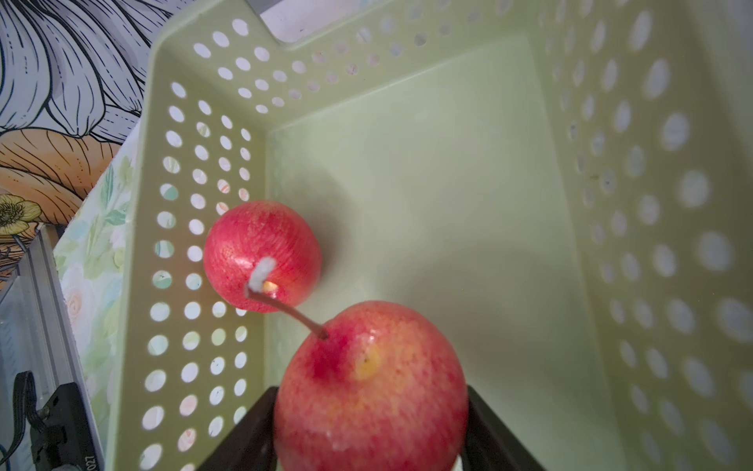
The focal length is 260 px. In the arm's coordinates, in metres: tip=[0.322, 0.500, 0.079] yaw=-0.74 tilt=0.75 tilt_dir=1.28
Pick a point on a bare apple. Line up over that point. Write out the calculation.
Bare apple: pixel (370, 391)
Spot straight below the gripper: (371, 396)
Offset right in the picture: about 0.010 m
Offset up in the picture: about 0.009 m
Picture right, in the arm's axes = (cos(yaw), sin(yaw)) = (cos(-0.74), sin(-0.74)) = (0.738, -0.674)
Picture up, in the arm's axes = (-sin(yaw), cos(yaw)) = (0.674, 0.738)
Move = offset right * picture right + offset up * picture up = 0.010 * (0.738, -0.674) + 0.009 * (0.674, 0.738) = (0.013, 0.000) m
New position = tip + move = (0.322, 0.500) + (0.013, 0.000) = (0.335, 0.500) m
Length of the move = sqrt(0.013^2 + 0.000^2) = 0.013 m
Already lined up (within 0.02 m)? 0.013 < 0.02, so yes
